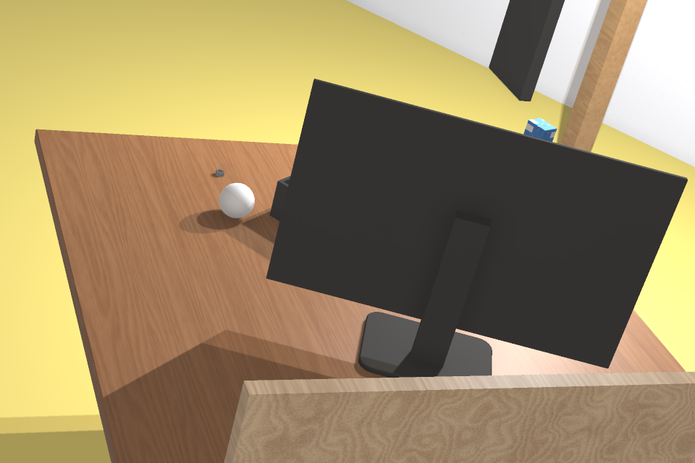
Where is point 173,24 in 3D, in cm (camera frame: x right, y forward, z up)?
(-66.3, 468.7, 78.7)

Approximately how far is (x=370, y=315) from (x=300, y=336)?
0.473 feet

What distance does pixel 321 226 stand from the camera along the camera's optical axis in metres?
1.932

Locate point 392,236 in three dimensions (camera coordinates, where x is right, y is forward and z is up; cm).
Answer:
(7.0, 192.6, -0.7)

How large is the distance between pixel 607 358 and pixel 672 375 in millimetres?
683

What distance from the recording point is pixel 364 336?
6.633 ft

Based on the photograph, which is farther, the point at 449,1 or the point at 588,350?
the point at 449,1

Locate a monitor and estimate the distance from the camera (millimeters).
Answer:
[465, 234], 1880 millimeters

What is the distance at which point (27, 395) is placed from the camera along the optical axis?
2.684 m

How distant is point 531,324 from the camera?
1973 mm

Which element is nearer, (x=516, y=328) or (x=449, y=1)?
(x=516, y=328)

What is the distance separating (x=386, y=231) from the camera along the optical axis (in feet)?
6.308

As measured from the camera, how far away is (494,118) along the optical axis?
463.8cm

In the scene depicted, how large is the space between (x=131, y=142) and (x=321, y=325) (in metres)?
0.644

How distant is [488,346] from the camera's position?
6.839ft

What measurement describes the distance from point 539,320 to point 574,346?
2.93 inches

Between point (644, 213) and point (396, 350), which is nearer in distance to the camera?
point (644, 213)

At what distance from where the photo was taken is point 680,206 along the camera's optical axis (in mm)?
4345
